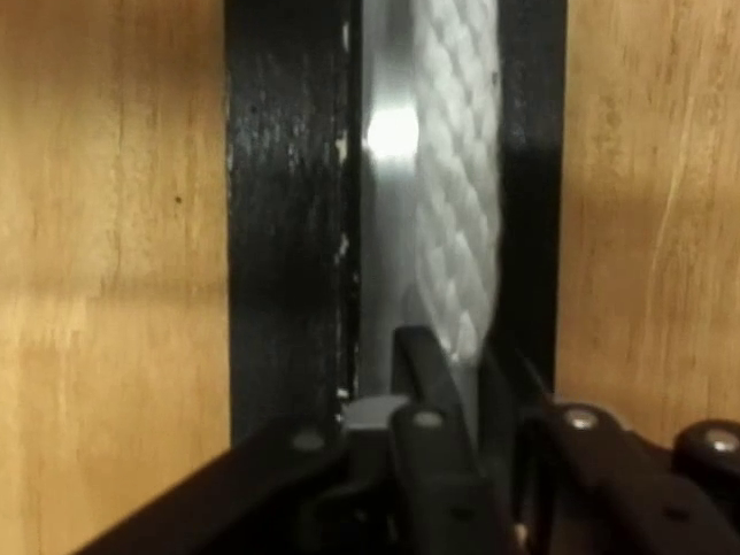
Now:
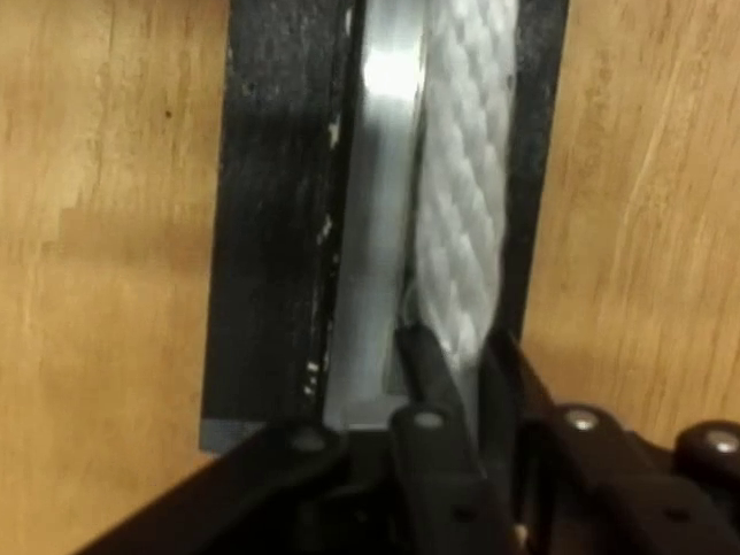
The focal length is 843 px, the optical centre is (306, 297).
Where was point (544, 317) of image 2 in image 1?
[577, 372]
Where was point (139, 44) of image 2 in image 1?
[147, 136]
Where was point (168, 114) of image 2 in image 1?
[178, 199]
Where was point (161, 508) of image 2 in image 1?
on the gripper
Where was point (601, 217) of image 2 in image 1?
[626, 267]
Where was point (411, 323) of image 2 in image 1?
moved
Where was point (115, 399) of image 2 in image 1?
[149, 481]
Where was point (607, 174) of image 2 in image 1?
[627, 221]
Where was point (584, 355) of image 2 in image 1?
[625, 414]
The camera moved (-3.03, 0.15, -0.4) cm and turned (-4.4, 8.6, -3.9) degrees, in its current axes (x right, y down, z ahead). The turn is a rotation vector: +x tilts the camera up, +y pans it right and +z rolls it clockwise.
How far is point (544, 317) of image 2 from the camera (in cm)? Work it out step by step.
Match in image 1: (577, 372)
Lens distortion: small
With the camera's turn undone = (577, 372) rotated by (4.4, -8.6, 3.9) degrees = (439, 319)
Shift in x = 439 - 544 = -105 px
Pixels from centre = 439 - 306 = 133 px
Depth = (focal length * move right - pixels from centre * move ahead) / shift = (843 * (-3.03) - 133 * (-0.4)) / (-105) = (-2554.29 - (-53.2)) / (-105) = -2501.09 / (-105) = 23.8 cm
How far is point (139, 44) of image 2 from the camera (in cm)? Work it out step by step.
Match in image 1: (147, 136)
Lens distortion: small
With the camera's turn undone = (147, 136) rotated by (4.4, -8.6, 3.9) degrees = (21, 44)
Shift in x = 21 - 139 = -118 px
Pixels from centre = 21 - 306 = -285 px
Depth = (focal length * move right - pixels from centre * move ahead) / shift = (843 * (-3.03) - (-285) * (-0.4)) / (-118) = (-2554.29 - 114) / (-118) = -2668.29 / (-118) = 22.6 cm
